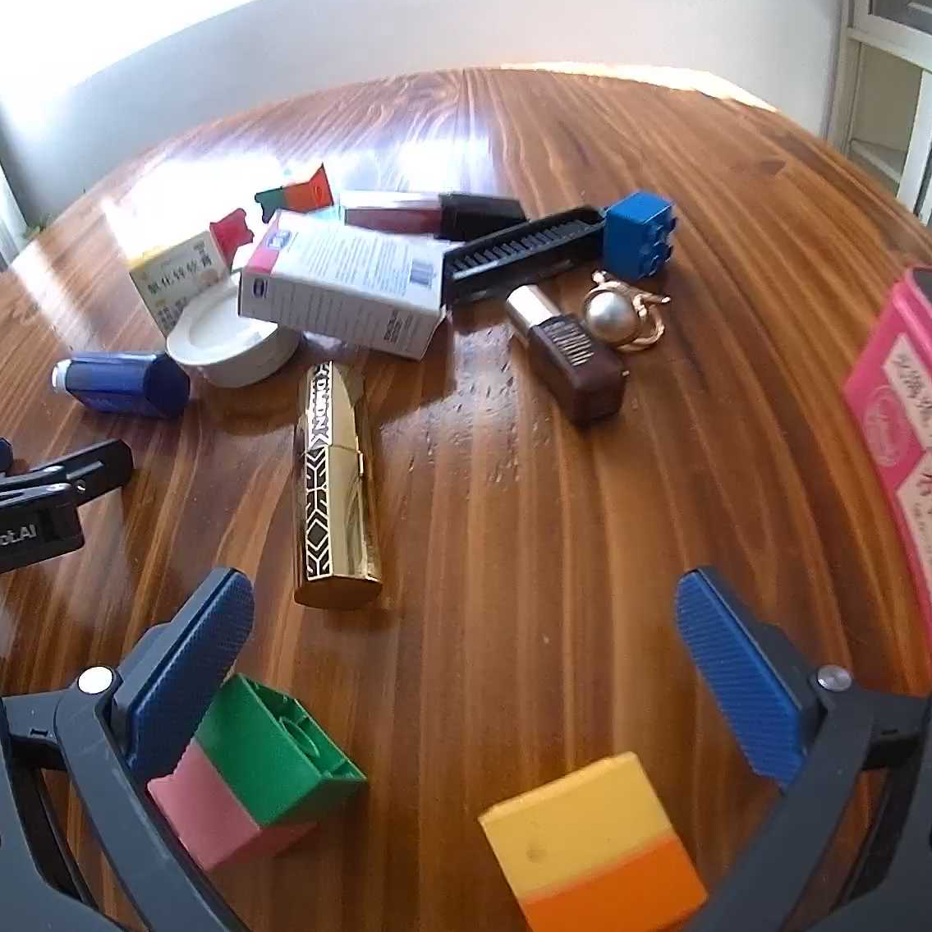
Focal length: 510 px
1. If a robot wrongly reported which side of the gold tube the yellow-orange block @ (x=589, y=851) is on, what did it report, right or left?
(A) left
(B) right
A
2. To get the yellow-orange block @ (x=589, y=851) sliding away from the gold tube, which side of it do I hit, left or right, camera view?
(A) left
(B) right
A
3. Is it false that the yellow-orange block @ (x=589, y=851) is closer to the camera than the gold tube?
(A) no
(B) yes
A
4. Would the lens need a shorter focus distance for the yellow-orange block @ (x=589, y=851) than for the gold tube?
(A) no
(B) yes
B
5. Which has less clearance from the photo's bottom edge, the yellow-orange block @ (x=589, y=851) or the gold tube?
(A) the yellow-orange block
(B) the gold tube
A
